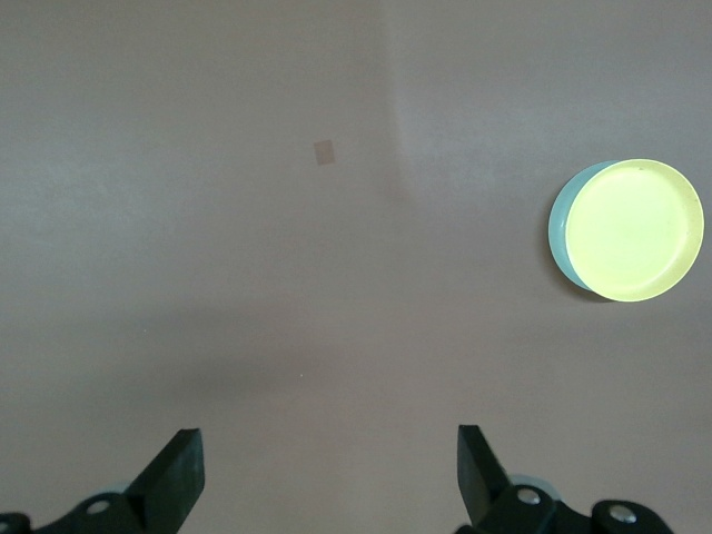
**Estimate the true distance between pixel (67, 167) and pixel (305, 239). Report lengths in cm. Return JSON.**
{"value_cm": 32.4}

**Give the 3D distance separating pixel (504, 144) and pixel (475, 170). Report lengths in cm. Return JSON.**
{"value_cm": 5.1}

**Locate a yellow plate with one point. Return JSON.**
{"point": [635, 228]}

